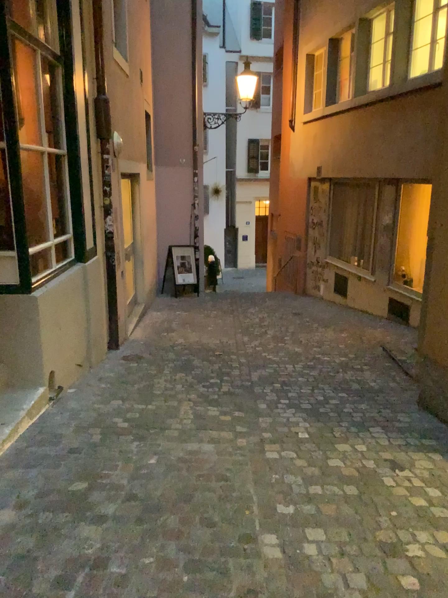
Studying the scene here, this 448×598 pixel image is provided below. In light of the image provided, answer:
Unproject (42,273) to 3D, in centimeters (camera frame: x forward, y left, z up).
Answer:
(386, 141, 15)

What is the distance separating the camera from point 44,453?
2918mm

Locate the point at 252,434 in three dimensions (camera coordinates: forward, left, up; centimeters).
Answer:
(336, -20, -96)

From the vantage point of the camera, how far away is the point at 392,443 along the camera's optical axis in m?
3.23

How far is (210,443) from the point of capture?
319 cm

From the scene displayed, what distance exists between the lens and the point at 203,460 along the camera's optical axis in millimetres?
2947

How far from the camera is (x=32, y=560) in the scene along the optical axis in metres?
1.99

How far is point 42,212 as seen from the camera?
3.81 metres

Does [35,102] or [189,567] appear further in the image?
[35,102]

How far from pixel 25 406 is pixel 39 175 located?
169 cm

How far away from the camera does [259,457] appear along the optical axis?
9.88 feet

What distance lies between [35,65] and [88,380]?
2576 mm

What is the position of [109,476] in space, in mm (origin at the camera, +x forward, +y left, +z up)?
(2688, 615, -998)

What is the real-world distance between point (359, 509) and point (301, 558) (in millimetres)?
518

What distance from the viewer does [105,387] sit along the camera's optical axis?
4223mm

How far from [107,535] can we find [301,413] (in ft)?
6.35

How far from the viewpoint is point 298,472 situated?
9.32 feet

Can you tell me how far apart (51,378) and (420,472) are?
8.88ft

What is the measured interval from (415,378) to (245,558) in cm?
305
